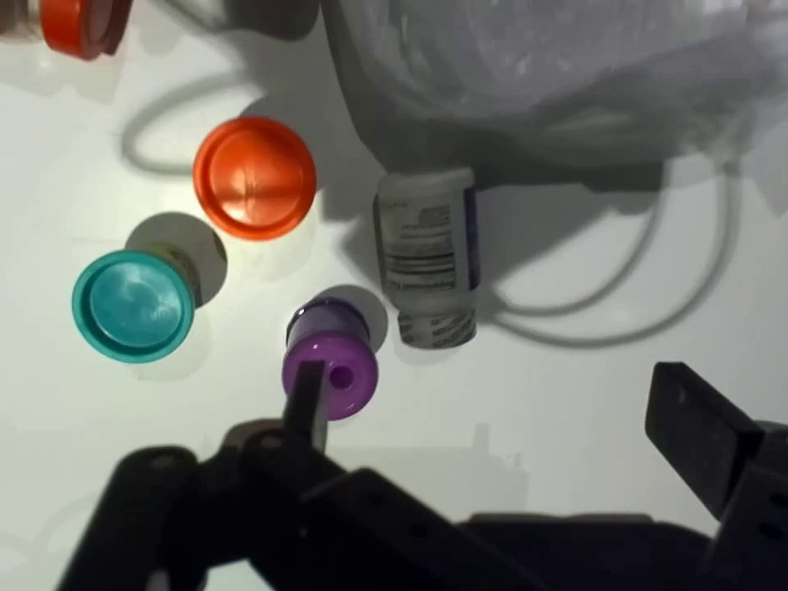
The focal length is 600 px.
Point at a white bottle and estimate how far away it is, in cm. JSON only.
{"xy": [428, 240], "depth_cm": 27.3}
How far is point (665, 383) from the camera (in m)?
0.151
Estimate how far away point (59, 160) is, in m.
0.291
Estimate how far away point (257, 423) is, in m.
0.344
